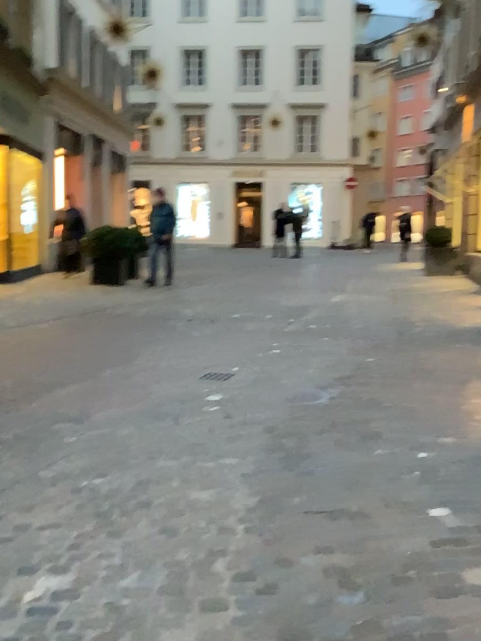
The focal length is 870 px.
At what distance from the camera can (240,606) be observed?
9.04 ft

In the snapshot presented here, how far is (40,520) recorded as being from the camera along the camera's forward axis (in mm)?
3585

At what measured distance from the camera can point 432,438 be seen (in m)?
4.64

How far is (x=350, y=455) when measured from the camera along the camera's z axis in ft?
14.4

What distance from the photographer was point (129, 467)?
168 inches

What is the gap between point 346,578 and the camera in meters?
2.94

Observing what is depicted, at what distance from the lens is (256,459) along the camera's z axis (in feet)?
14.4

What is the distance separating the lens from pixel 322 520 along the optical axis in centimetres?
349

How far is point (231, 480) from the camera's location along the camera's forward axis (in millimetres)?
4060
